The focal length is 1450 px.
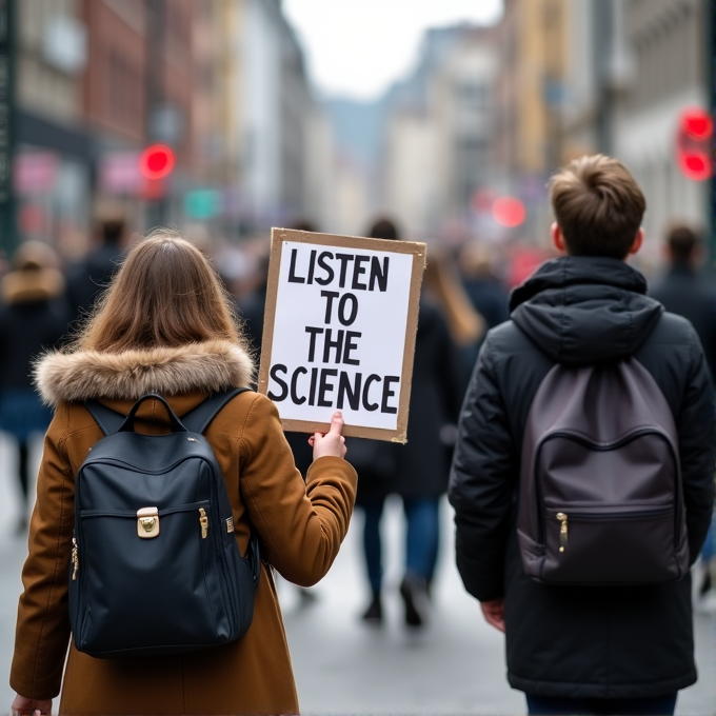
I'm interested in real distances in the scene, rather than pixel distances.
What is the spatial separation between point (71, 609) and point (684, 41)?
105ft

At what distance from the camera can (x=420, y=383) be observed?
24.8ft

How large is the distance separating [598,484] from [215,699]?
1.03m

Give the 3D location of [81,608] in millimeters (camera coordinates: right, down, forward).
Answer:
(-566, 512, 2967)

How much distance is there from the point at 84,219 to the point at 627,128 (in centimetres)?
1654

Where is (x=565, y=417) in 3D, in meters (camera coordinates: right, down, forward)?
(0.50, 0.14, 3.49)

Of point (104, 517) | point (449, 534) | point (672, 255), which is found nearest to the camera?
point (104, 517)

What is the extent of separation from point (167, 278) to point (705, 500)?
58.6 inches

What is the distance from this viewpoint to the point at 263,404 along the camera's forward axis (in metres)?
3.14

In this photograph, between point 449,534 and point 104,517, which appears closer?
point 104,517

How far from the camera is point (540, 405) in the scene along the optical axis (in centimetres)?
358

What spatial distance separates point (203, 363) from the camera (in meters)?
3.10

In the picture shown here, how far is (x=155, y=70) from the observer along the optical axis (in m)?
31.3

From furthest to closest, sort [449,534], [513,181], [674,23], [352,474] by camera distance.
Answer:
1. [513,181]
2. [674,23]
3. [449,534]
4. [352,474]

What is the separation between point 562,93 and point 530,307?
34.5 m

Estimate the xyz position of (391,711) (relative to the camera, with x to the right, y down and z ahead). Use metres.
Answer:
(0.14, 1.49, 6.11)

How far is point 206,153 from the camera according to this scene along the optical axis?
198 ft

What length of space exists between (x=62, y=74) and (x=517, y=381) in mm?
32142

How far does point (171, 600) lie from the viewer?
288 centimetres

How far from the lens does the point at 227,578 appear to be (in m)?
2.99

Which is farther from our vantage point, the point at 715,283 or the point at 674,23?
the point at 674,23

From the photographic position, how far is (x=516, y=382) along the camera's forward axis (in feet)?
12.1

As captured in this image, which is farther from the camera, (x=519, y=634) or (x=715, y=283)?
(x=715, y=283)
